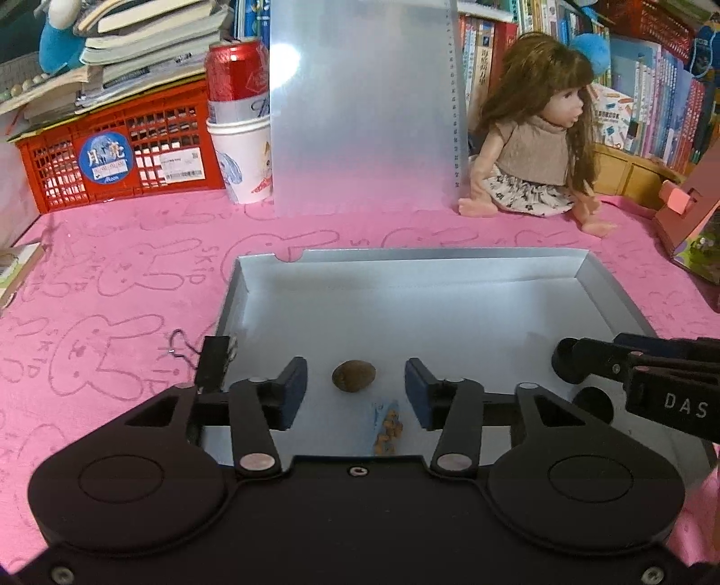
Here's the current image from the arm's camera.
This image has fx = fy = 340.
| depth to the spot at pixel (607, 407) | 16.7 cm. |
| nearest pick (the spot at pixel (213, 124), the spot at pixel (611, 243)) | The spot at pixel (213, 124). |
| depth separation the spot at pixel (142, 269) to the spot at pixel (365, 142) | 7.6 cm. |
